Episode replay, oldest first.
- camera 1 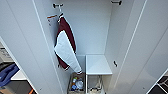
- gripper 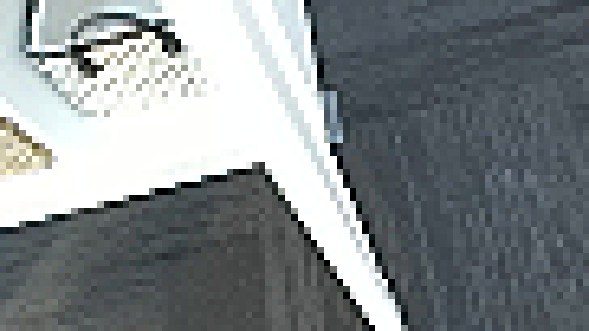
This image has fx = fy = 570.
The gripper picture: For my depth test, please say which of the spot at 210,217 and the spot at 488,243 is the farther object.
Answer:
The spot at 210,217
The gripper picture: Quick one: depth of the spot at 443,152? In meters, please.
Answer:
Around 0.891 m
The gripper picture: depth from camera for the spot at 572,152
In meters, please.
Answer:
Around 0.832 m
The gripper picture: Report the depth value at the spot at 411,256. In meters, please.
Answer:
Around 0.825 m
